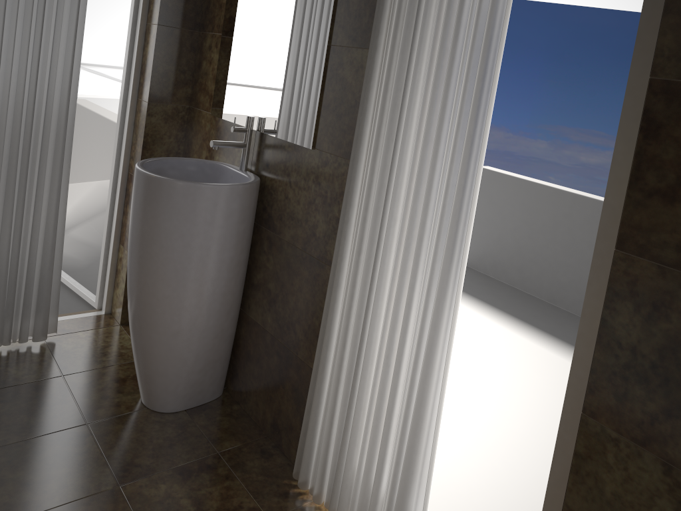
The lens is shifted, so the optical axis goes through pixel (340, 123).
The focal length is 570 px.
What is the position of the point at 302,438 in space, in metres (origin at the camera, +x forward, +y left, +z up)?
(1.84, 0.12, -1.01)

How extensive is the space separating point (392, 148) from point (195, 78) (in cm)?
139

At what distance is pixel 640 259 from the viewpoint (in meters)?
1.14

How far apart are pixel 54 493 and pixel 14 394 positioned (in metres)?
0.56

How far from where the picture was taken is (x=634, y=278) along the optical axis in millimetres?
1148

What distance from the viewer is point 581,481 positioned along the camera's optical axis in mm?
1203

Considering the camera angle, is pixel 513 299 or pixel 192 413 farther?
pixel 513 299

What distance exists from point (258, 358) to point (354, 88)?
3.64 feet

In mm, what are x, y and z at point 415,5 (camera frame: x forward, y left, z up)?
(1613, -212, 330)

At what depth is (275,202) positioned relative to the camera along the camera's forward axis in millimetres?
2142

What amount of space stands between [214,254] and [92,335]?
3.41 ft

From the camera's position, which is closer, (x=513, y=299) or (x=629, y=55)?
(x=513, y=299)

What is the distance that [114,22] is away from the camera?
2.86 meters

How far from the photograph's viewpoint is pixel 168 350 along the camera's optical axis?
2.03 m

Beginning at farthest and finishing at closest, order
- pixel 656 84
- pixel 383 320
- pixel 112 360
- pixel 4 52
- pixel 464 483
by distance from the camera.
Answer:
pixel 112 360 > pixel 4 52 > pixel 464 483 > pixel 383 320 > pixel 656 84

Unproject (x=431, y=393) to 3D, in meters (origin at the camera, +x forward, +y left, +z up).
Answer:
(1.48, -0.23, -0.70)

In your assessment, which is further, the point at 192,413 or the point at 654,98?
the point at 192,413

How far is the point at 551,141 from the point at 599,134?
1162 mm

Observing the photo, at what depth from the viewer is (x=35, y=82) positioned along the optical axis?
2.29 m

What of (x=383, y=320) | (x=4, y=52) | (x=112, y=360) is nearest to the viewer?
(x=383, y=320)

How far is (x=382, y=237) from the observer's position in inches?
64.9

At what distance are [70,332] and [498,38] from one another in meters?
2.30

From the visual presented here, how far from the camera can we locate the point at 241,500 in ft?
5.80
